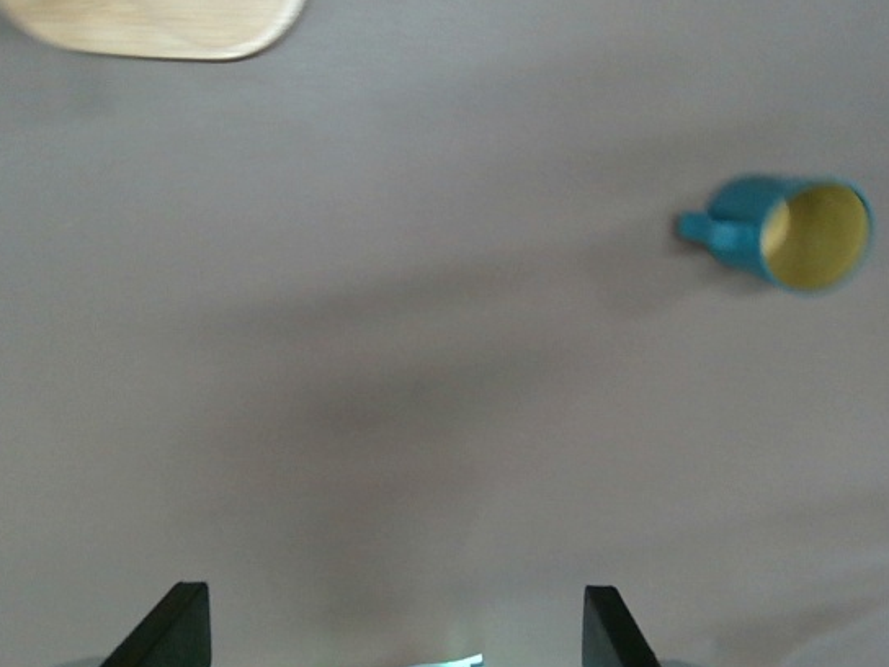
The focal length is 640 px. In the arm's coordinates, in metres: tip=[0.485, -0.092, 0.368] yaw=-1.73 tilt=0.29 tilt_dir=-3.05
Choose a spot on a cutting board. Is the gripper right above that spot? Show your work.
Cutting board: pixel (151, 7)
Where the gripper would land: (388, 270)
Gap right in the image ≈ -0.152 m
Gap up in the image ≈ 0.190 m
Image right, in the arm's axes = (cos(yaw), sin(yaw)) = (cos(-1.73), sin(-1.73)) = (-0.159, -0.987)
Image up, in the arm's axes = (-sin(yaw), cos(yaw)) = (0.987, -0.159)
Move = gap right * image right + gap up * image up = -0.152 * (-0.159, -0.987) + 0.190 * (0.987, -0.159) = (0.212, 0.120) m
Target = tip + move = (0.485, -0.092) + (0.212, 0.120) = (0.697, 0.028) m
Length of the move = sqrt(0.212^2 + 0.120^2) = 0.244 m
Lined up (within 0.02 m)? 0.244 >= 0.02, so no
